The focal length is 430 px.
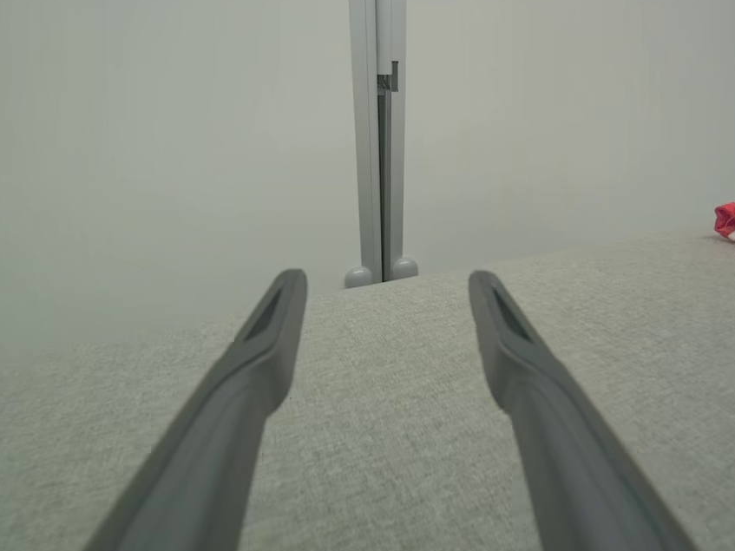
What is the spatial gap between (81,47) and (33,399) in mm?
336

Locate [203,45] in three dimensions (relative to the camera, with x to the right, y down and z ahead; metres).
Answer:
(-0.165, -0.234, 0.428)

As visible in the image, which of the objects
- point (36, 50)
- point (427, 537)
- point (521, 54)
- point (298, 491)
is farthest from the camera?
point (521, 54)

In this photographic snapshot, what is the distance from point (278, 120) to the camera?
47.8 cm

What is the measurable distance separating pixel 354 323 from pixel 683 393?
178 mm

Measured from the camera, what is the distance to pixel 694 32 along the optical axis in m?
0.59

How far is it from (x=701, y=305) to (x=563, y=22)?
464mm

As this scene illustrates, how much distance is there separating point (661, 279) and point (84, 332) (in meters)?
0.58

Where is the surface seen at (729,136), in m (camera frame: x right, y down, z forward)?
(0.663, -0.253, 0.700)

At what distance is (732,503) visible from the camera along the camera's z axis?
0.442 ft

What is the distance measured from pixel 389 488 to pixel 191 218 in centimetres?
42.2

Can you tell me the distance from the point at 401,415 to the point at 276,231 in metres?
0.38

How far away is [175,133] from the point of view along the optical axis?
0.46 metres

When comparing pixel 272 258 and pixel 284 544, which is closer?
pixel 284 544

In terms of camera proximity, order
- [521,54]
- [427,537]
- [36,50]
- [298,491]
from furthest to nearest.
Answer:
1. [521,54]
2. [36,50]
3. [298,491]
4. [427,537]

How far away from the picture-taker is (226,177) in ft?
1.60

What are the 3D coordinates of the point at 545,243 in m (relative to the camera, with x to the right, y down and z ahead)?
(0.297, -0.054, 0.681)

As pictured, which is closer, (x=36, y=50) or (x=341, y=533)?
(x=341, y=533)

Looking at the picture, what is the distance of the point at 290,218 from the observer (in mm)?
530

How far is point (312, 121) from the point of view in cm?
49.1

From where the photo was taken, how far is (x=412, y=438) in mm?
178

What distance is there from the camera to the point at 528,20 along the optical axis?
518mm

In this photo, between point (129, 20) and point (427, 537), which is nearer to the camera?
point (427, 537)
